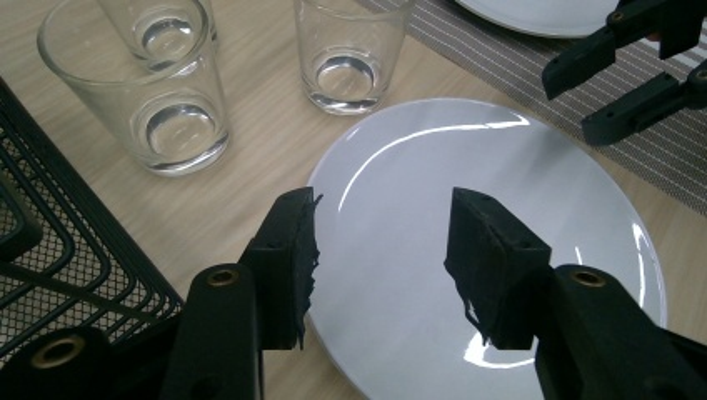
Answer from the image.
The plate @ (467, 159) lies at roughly 10 inches from the camera.
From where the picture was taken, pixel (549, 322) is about 3 inches away.
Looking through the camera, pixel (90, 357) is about 2 inches away.
